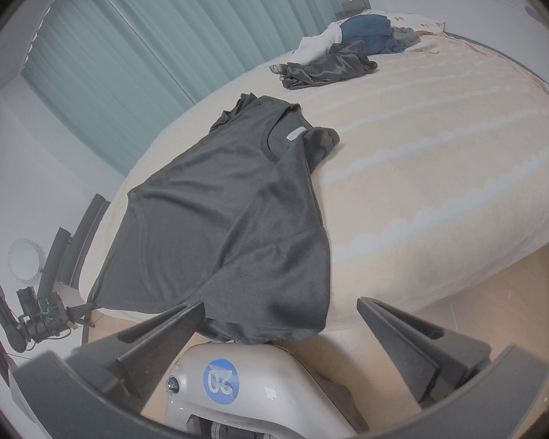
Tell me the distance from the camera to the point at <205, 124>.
approximately 20 inches
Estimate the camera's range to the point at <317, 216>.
approximately 6 inches
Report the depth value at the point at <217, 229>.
approximately 8 inches
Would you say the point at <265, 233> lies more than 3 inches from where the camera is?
yes
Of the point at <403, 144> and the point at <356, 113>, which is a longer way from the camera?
the point at <356, 113>
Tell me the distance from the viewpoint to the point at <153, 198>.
approximately 14 inches
